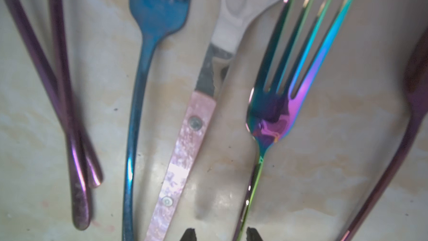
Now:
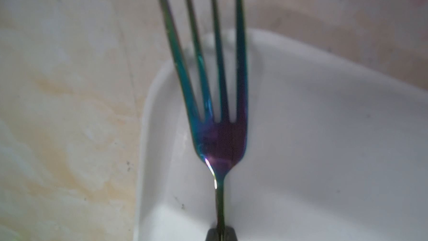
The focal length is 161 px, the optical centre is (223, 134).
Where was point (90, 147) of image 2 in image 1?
out of view
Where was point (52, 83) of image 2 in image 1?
out of view
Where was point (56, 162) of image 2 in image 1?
out of view
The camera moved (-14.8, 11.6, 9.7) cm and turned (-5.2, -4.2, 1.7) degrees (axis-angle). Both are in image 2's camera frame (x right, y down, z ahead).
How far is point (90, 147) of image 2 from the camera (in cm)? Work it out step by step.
Match in image 1: out of view, so can't triangulate
Depth by eye ≈ 7.5 cm
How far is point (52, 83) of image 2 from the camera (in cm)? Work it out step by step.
Match in image 1: out of view, so can't triangulate
Depth by eye ≈ 6.3 cm
